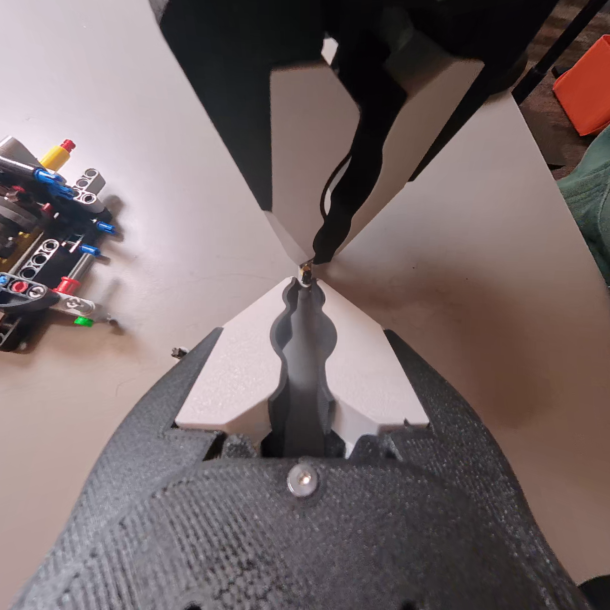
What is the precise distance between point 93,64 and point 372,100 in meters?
0.238

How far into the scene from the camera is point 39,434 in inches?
4.59

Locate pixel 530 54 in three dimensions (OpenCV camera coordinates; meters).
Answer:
(1.474, -1.636, 1.671)

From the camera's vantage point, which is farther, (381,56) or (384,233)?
(384,233)

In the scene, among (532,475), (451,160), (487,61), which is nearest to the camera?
(487,61)

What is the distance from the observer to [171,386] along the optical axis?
73 mm

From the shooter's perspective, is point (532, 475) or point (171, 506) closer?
point (171, 506)

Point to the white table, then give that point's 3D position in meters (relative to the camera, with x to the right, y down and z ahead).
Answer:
(165,99), at (-0.103, -0.152, 0.189)

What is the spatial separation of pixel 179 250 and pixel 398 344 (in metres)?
0.135

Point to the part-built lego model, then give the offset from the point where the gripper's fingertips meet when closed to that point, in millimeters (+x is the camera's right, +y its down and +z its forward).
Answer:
[43,247], offset (-128, -14, -27)

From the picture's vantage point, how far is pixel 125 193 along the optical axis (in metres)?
0.161

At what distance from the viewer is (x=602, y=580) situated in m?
0.132

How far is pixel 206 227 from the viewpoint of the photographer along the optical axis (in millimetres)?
162

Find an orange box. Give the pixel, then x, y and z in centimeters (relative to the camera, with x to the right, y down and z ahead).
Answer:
(584,89), at (158.8, -122.5, 145.5)

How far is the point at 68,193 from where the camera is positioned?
0.124 meters

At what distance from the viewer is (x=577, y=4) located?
200.7 centimetres

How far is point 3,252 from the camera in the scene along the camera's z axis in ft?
0.398

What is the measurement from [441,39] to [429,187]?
155mm

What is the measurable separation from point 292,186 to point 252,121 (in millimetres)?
24

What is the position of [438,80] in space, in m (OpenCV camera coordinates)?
(0.035, -0.060, 0.068)
